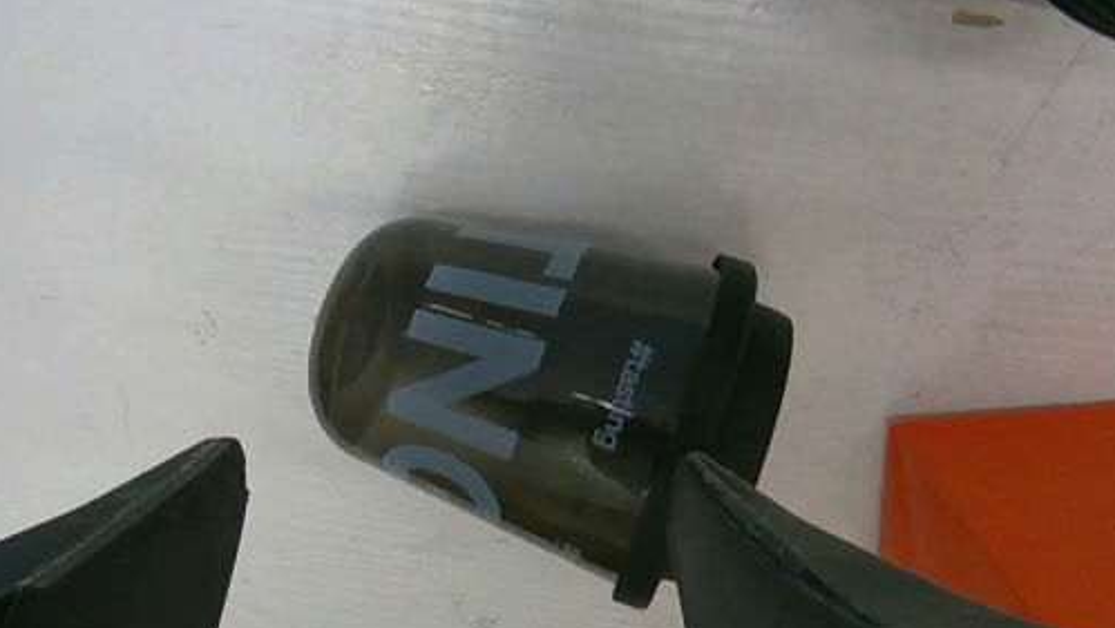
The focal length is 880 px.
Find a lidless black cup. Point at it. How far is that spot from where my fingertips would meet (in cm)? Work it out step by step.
Where the fingertips would meet: pixel (452, 466), depth ~ 14.9 cm
Lidless black cup: pixel (535, 376), depth ~ 17.3 cm
Ahead = object depth - fingertip depth = 17.3 - 14.9 = 2.4 cm
Right of the fingertips ~ 1.5 cm
Down from the fingertips ~ -1.5 cm
Total distance = sqrt(ahead**2 + right**2 + down**2) = sqrt(2.4**2 + 1.5**2 + (-1.5)**2) = 3.2 cm
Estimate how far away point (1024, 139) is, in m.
0.229
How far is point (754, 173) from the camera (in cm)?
23.9
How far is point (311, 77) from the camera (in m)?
0.243
